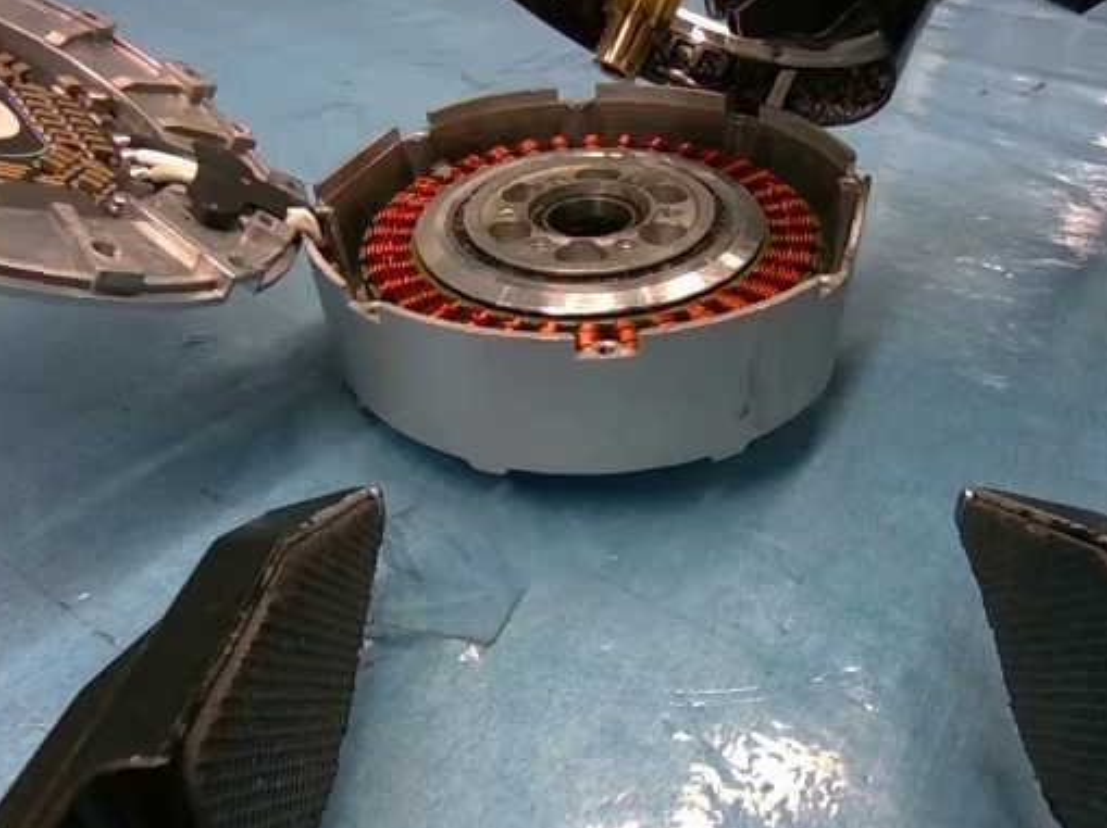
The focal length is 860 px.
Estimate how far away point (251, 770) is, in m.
0.07
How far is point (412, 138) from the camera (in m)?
0.17
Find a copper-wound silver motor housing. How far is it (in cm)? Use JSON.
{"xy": [553, 396], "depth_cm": 12.0}
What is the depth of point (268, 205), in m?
0.13
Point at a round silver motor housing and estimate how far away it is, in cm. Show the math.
Position in the image: (501, 400)
Endpoints: (316, 279), (847, 279)
Size in the image = 847 - 316 = 531 px
Physical size: about 8.1 cm
Distance = focal length * physical size / size in the image = 860 * 8.1 / 531 = 13.1 cm
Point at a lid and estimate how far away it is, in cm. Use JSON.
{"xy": [75, 168], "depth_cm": 11.7}
